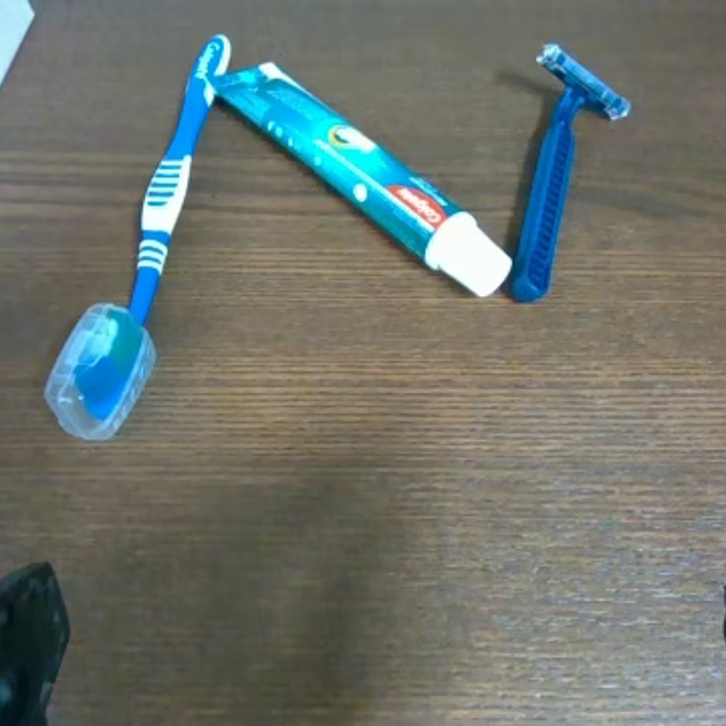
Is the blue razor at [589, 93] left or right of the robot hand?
right
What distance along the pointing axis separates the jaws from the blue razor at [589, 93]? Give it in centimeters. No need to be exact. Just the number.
22
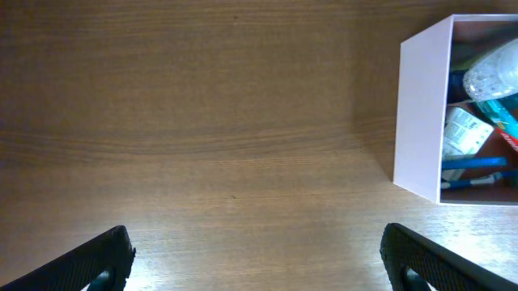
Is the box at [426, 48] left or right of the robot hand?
right
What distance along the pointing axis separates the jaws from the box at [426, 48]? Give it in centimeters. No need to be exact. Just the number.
24
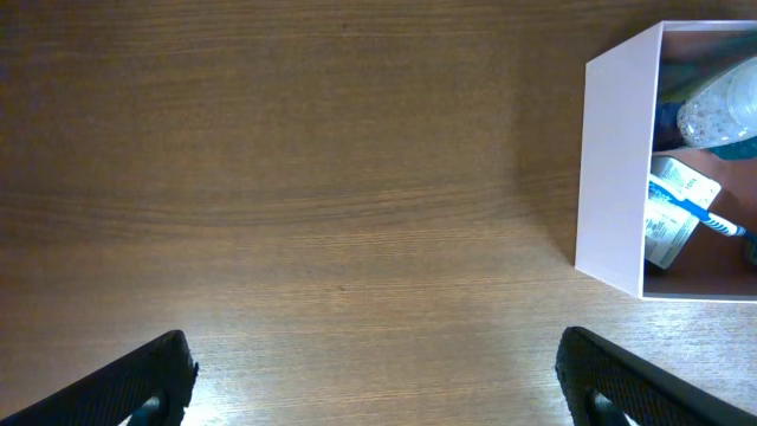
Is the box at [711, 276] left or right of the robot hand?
right
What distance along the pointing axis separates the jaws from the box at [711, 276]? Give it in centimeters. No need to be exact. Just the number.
22
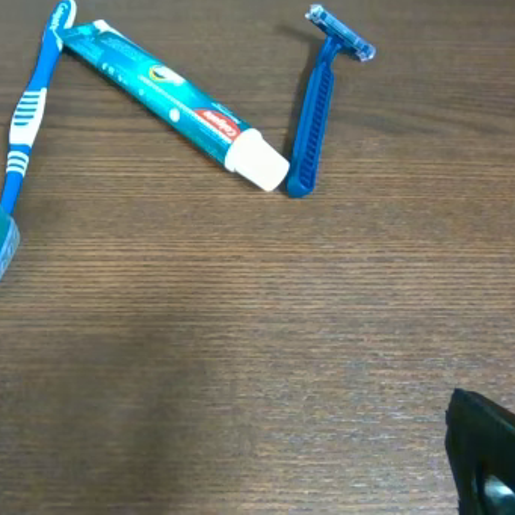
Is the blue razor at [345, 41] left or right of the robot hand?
right
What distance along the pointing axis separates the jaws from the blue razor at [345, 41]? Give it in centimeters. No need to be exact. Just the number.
22
